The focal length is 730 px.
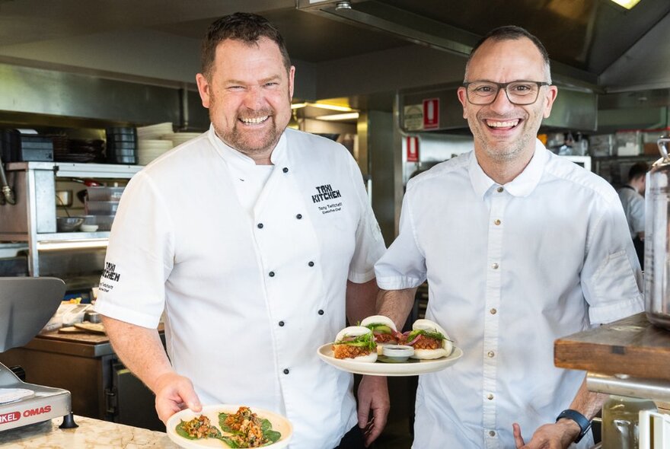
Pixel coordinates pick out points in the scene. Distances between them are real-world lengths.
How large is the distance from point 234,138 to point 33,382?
85.5 inches

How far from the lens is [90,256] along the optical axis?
500cm

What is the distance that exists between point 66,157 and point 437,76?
2.65 m

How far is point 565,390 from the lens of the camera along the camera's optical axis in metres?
1.86

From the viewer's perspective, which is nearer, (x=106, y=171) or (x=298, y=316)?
(x=298, y=316)

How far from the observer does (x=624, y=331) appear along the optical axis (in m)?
0.99

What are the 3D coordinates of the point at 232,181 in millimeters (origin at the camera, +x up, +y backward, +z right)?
(120, -2035, -285)

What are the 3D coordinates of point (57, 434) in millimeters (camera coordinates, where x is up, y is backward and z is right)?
(-531, -1845, -700)

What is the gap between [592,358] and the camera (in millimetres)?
931

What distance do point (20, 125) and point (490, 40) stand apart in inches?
171

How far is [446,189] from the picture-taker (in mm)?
2016

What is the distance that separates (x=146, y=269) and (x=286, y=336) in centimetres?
42

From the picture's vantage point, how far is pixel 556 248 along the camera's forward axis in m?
1.83

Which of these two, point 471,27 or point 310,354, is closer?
point 310,354

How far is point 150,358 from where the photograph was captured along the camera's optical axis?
1.80 m

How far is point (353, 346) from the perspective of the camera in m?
1.75

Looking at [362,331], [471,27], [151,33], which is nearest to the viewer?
[362,331]

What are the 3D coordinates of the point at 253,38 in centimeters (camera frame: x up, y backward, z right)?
(49, -192, -21)

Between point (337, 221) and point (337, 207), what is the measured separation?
0.05 meters

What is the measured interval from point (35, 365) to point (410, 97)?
354 cm

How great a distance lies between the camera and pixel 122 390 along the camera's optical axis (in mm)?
3162

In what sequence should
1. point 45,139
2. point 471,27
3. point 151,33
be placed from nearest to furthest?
point 471,27 < point 45,139 < point 151,33

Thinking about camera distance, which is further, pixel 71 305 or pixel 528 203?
pixel 71 305
